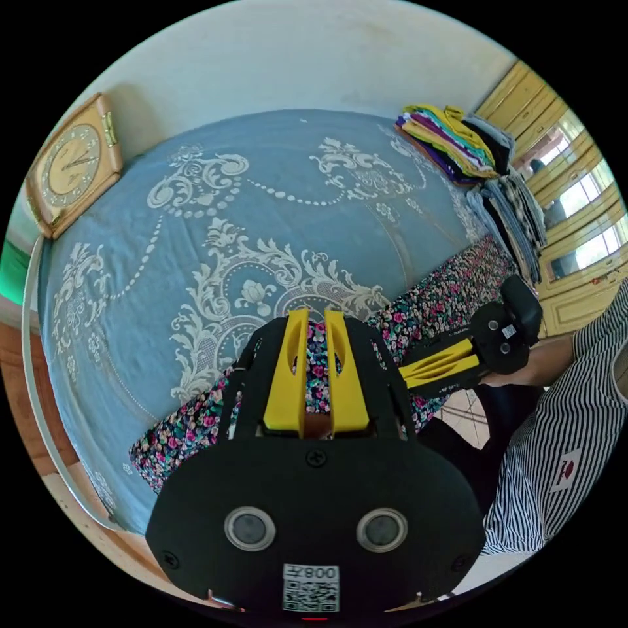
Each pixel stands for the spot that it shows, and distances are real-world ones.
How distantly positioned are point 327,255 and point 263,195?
6.72 inches

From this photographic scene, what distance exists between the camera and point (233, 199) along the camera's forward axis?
0.898 feet

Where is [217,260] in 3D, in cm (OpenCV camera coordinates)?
(-15.2, -9.2, 24.8)

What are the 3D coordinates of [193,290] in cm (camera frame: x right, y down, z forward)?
(-18.2, -4.5, 23.2)

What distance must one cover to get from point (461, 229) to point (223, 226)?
0.605 meters

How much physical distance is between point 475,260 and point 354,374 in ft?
1.701

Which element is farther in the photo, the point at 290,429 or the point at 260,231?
the point at 260,231

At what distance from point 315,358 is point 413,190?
0.511 meters

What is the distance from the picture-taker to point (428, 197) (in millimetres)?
395

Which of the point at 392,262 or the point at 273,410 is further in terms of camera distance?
the point at 392,262

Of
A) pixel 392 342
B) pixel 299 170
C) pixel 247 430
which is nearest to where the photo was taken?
pixel 247 430

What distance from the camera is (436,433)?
25.4 cm

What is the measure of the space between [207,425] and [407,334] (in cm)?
30.3

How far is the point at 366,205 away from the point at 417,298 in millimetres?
218

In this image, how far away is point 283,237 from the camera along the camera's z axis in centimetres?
27.8

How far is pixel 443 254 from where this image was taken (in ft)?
1.153

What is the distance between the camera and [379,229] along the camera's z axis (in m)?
0.325

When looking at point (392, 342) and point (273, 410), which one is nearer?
point (273, 410)

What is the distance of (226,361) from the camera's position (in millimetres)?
225

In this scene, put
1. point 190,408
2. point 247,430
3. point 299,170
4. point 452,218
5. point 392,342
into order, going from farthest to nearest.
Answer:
point 452,218, point 299,170, point 392,342, point 190,408, point 247,430

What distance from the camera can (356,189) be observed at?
338mm

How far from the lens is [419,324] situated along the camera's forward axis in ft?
0.905

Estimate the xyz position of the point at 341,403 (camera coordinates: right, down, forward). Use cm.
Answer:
(1.0, 3.3, 6.9)
